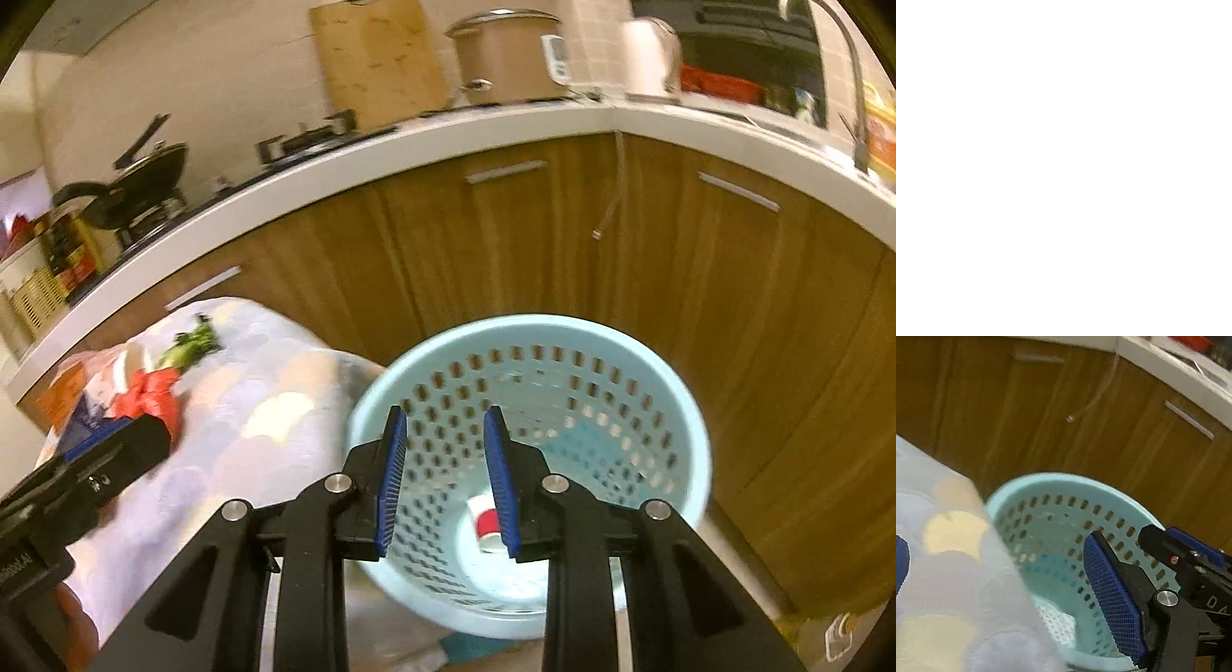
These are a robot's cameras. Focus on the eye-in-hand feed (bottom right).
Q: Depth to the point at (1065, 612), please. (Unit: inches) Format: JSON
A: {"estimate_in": 20.9}
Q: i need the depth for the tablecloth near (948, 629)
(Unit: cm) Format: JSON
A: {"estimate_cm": 16.5}
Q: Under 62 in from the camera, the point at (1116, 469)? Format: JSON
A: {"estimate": true}
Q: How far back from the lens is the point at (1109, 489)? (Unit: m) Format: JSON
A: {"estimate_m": 0.437}
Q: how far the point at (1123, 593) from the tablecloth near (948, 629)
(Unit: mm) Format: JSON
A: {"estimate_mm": 126}
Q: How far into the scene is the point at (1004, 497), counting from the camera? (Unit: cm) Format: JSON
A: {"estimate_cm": 33.9}
